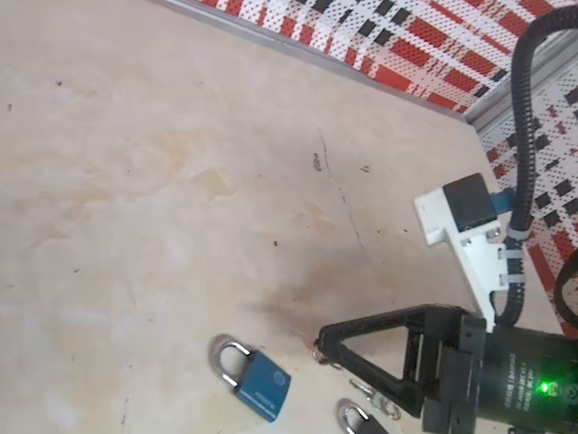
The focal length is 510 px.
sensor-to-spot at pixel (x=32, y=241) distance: 12.9 inches
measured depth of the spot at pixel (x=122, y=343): 13.0 inches
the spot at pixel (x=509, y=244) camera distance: 13.1 inches
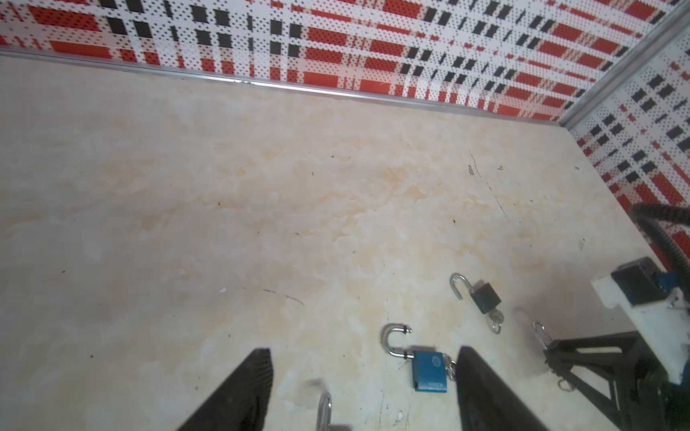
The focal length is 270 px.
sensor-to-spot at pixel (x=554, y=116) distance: 26.9 inches
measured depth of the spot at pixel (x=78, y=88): 15.0 inches
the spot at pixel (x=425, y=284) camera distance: 14.2 inches
